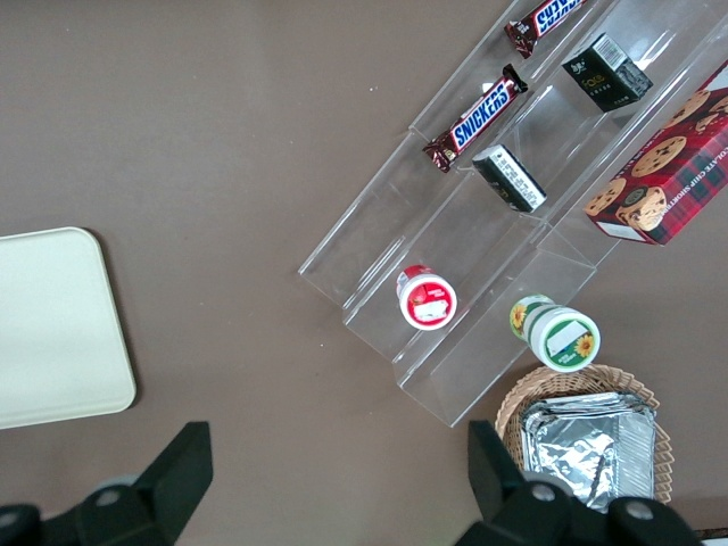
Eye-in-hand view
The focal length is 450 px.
Looking at this photo, would you say point (458, 516) is nearer to the camera than point (386, 139)? Reply YES or NO. Answer: NO
What's the camera's distance to point (648, 304)? (Unit: inches) No need to be exact. Answer: approximately 25 inches
From the camera, how far is point (389, 396)? (Unit: inches) No need to be exact. Answer: approximately 25 inches
From the camera's point of view, is point (290, 358) more than 18 inches away? Reply YES or NO. Answer: YES
